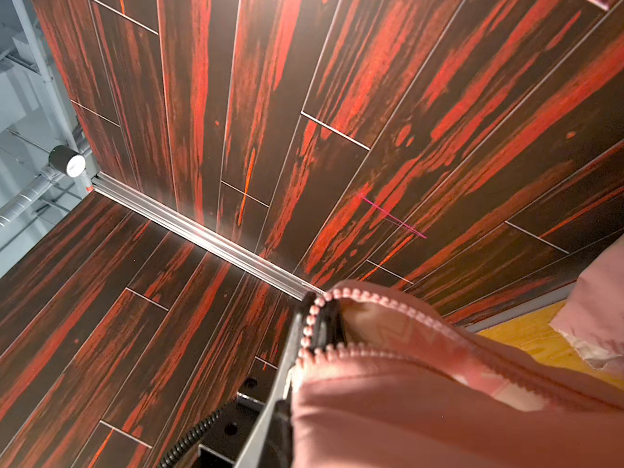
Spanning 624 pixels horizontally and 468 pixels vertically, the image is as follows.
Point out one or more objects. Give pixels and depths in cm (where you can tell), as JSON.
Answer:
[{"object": "silver metal corner strip", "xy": [204, 238], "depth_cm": 80.6}, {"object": "light-pink thin-fabric jacket", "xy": [464, 445]}]

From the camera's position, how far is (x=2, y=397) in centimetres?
53.1

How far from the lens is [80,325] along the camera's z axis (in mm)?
629

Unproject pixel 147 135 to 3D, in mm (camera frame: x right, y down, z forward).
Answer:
(-329, -184, 602)

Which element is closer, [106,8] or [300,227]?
[106,8]

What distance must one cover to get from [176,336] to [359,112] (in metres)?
0.586

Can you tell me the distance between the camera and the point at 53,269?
66.2cm

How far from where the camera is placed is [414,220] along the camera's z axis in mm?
539

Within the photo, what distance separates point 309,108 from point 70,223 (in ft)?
2.182

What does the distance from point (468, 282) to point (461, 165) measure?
0.260 meters

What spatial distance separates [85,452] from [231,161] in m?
0.569

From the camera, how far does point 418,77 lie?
376 millimetres

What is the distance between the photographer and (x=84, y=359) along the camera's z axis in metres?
0.603

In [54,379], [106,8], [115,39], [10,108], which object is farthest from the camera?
[10,108]

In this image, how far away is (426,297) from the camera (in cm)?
69.3

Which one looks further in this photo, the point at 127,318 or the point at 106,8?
the point at 127,318

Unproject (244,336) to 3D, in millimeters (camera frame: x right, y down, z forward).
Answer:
(-163, 233, 741)

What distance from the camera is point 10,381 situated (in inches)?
21.45
